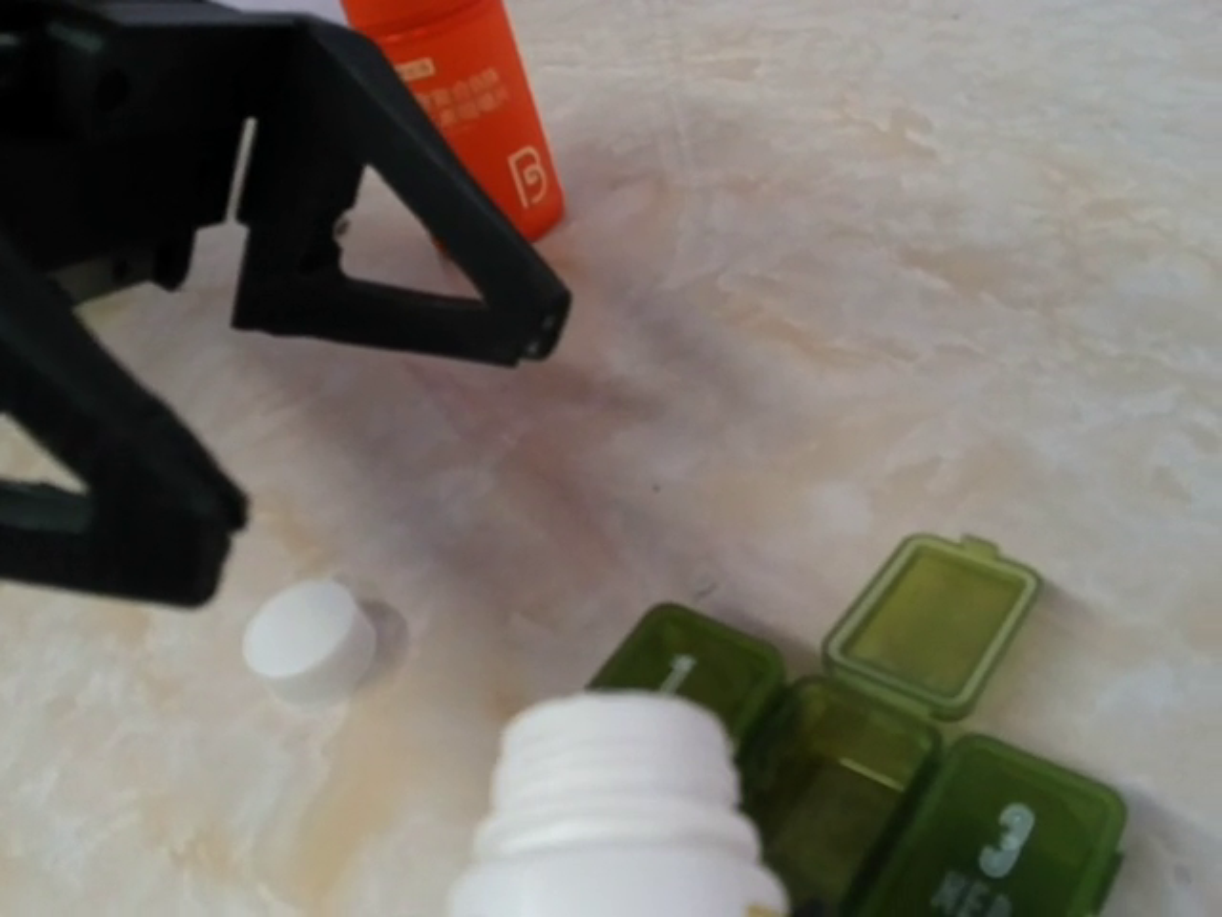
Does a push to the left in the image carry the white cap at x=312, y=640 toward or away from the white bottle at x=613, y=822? Away from
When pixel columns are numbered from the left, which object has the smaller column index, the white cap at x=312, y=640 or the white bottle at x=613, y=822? The white cap
